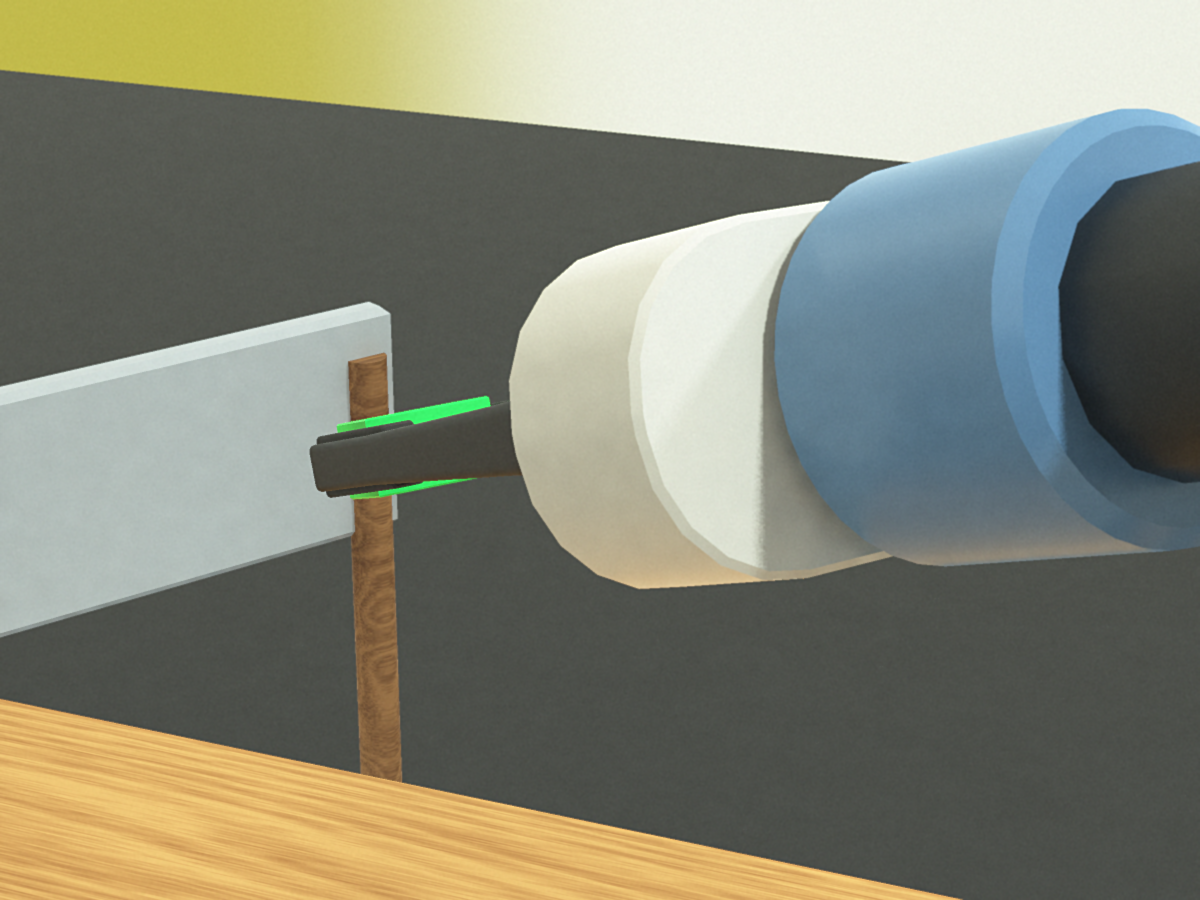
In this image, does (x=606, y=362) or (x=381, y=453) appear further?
(x=381, y=453)

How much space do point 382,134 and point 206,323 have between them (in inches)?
51.09

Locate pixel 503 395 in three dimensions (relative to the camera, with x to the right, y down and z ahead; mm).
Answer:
(-147, -83, 4178)

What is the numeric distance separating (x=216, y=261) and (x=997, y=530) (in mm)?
4539

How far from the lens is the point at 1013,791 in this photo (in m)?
2.958

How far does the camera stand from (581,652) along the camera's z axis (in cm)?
330.0

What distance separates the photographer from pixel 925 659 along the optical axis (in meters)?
3.275

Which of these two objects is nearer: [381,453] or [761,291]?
[761,291]

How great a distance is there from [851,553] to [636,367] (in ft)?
0.156

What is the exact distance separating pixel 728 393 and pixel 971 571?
3151 mm

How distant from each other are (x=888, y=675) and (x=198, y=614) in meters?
0.860

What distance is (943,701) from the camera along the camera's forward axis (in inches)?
124.69

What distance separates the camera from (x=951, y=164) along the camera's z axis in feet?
1.316

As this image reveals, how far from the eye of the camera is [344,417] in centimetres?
177.2

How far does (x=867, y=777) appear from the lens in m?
2.990

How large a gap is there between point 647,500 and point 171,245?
4.633m

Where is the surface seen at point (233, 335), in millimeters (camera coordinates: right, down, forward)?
(-229, -72, 1717)

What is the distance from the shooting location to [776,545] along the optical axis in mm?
414

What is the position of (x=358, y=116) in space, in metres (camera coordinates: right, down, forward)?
(-0.517, -0.714, 5.877)

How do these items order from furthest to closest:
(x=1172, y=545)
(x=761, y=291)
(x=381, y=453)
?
(x=381, y=453)
(x=761, y=291)
(x=1172, y=545)

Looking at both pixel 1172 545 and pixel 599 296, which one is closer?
pixel 1172 545

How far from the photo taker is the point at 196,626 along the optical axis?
338.0 cm

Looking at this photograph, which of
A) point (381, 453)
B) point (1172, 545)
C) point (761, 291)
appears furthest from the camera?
point (381, 453)
